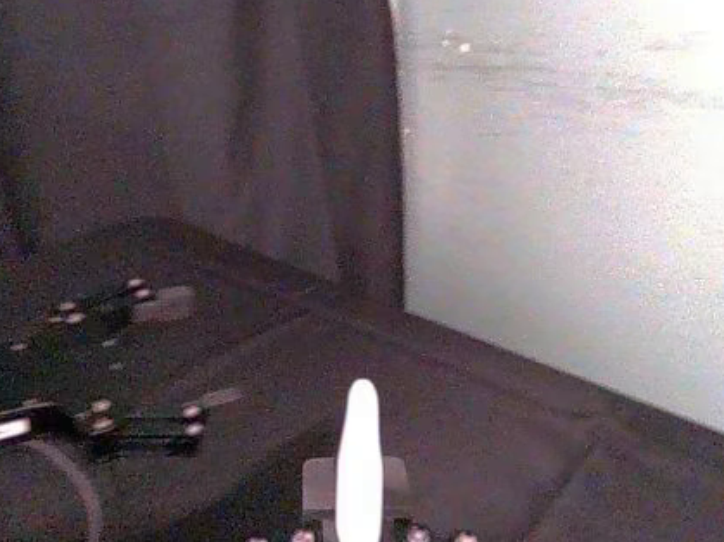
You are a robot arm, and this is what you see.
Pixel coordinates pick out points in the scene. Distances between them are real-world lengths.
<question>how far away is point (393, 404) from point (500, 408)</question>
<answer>73 millimetres.</answer>
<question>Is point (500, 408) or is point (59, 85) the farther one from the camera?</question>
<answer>Point (59, 85).</answer>
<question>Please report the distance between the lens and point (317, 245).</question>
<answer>943 millimetres.</answer>
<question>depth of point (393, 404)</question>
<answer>490 millimetres.</answer>
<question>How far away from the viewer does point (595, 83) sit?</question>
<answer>725 millimetres.</answer>
